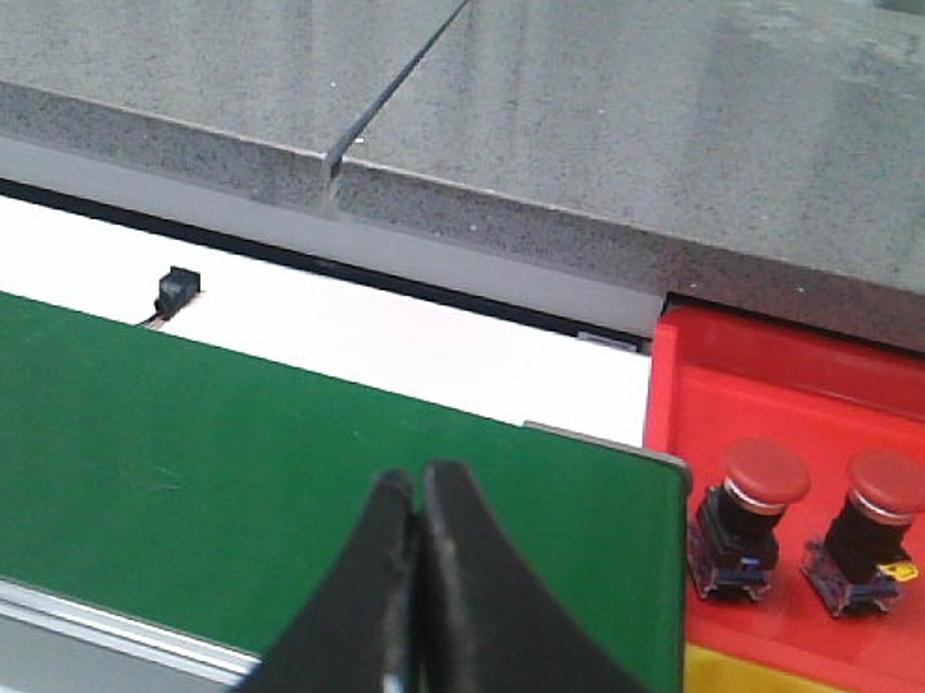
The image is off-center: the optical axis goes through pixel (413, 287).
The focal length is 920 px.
Prompt: Report the vector from the camera to the red button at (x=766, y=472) as three numbers in inches, with axes x forward, y left, z up.
Response: (16.1, -6.1, -3.2)

Prompt: What are the camera-frame x, y, z coordinates of the small black plug, in inches? The axes are x forward, y left, z up.
Response: (23.4, 5.9, 0.1)

